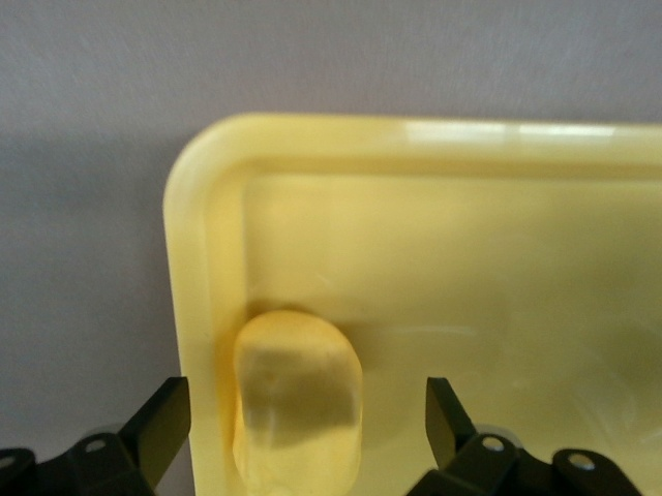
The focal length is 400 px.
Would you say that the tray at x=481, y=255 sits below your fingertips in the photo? no
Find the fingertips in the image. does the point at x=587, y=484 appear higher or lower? lower
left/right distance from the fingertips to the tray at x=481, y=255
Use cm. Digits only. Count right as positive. +8
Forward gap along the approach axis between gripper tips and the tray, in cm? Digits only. 3
